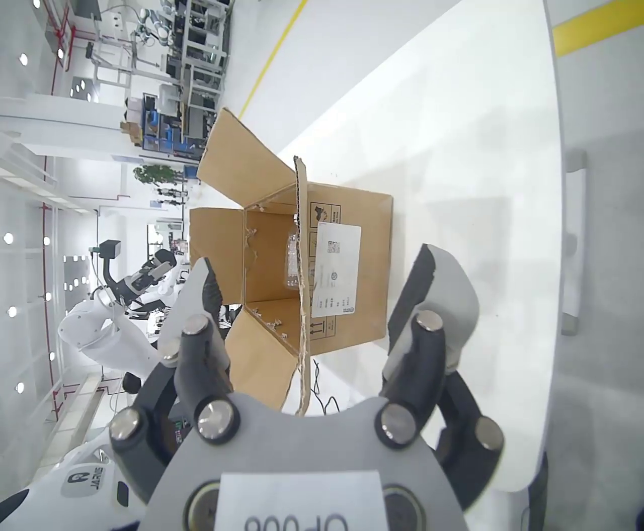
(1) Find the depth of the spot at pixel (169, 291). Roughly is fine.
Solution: 2090 mm
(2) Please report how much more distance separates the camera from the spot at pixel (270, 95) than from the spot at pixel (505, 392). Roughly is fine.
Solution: 2175 mm
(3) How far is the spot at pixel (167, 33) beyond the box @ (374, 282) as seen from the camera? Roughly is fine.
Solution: 3367 mm
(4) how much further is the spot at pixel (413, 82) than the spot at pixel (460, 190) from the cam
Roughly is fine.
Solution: 47 mm
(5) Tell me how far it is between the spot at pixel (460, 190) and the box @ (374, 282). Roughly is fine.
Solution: 171 mm
